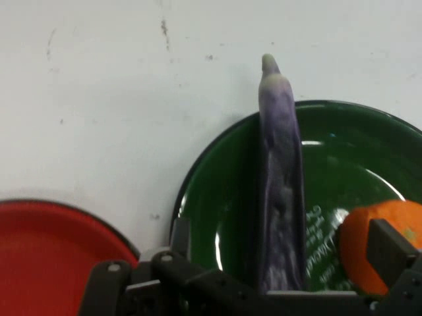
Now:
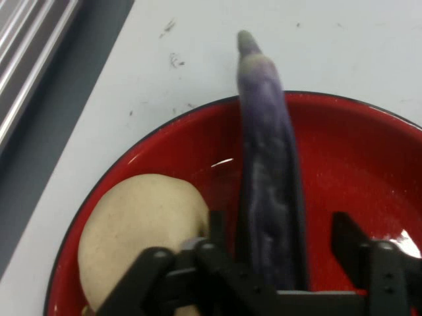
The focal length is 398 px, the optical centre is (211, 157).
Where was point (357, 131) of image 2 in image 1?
[73, 231]
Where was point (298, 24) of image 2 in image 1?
[62, 121]
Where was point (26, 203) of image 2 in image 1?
out of view
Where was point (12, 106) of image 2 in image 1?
out of view
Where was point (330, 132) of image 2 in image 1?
[57, 231]
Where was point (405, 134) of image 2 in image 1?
[102, 234]
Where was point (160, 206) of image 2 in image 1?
out of view
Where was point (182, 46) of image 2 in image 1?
out of view
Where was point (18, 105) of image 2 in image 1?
out of view
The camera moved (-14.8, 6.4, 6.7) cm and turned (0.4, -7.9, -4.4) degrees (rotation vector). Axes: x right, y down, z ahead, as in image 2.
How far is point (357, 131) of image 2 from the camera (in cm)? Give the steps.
In image 1: (73, 231)
Lens distortion: small
With the camera's turn undone = (73, 231) rotated by (-0.4, 7.9, 4.4) degrees = (127, 223)
Disparity in x = 127 - 357 = -230 px
Pixels from centre = 127 - 211 = -84 px
Depth = (focal length · move right - pixels from centre · move ahead) / disparity = (398 · (-14.8) - (-84) · 6.7) / (-230) = (-5890.4 - (-562.8)) / (-230) = -5327.6 / (-230) = 23.2 cm
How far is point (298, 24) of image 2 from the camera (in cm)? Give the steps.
In image 1: (62, 121)
Lens distortion: small
With the camera's turn undone = (62, 121) rotated by (-0.4, 7.9, 4.4) degrees = (125, 116)
Disparity in x = 125 - 298 = -173 px
Pixels from centre = 125 - 211 = -86 px
Depth = (focal length · move right - pixels from centre · move ahead) / disparity = (398 · (-14.8) - (-86) · 6.7) / (-173) = (-5890.4 - (-576.2)) / (-173) = -5314.2 / (-173) = 30.7 cm
